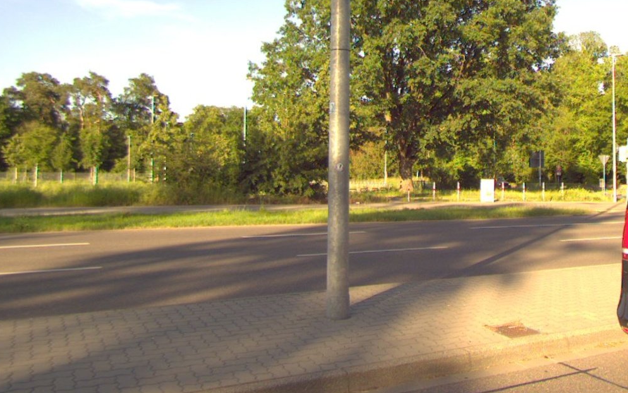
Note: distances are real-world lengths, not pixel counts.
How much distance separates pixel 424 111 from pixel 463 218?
29377 mm

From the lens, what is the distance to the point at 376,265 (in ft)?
28.5

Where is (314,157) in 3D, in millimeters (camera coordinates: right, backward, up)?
(59, -28352, 1732)

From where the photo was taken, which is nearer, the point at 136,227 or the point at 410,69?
the point at 136,227

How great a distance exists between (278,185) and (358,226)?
40.4 feet

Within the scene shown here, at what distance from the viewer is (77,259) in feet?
31.8

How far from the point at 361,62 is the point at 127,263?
28398 millimetres

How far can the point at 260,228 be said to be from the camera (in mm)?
14600

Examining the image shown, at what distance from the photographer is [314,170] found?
88.7 ft

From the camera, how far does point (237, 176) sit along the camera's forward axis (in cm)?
2718

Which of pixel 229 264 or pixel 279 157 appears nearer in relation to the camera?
pixel 229 264

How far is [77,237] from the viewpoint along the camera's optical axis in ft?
41.8

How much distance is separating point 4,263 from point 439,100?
43.4 m

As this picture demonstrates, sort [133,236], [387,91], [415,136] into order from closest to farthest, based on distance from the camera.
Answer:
[133,236] < [387,91] < [415,136]

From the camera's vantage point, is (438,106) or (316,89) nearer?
(316,89)

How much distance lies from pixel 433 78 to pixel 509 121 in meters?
6.49

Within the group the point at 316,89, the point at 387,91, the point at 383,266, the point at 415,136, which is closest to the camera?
the point at 383,266

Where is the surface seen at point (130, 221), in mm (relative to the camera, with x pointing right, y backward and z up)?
(-4521, -16428, -581)

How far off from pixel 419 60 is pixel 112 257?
28500 mm

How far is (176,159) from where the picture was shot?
83.1 ft

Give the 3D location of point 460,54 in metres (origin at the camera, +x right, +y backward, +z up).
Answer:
(9.60, -39.51, 8.91)

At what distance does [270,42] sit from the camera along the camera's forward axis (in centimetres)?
4570

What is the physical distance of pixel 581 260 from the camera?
27.5ft
